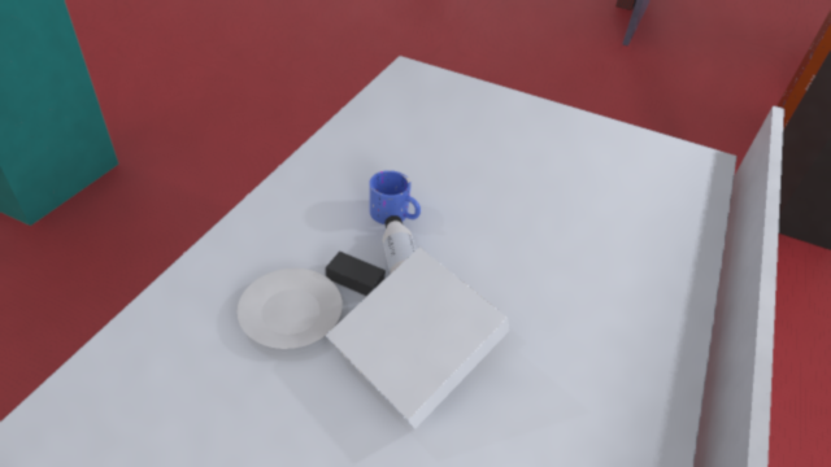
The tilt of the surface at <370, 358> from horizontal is 21°.
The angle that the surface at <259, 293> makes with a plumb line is 69°.
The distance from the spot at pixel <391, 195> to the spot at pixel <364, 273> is 15cm.
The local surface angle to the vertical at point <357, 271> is 89°.
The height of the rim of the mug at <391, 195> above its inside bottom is 6cm.
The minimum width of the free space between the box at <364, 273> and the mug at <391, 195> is 11cm.
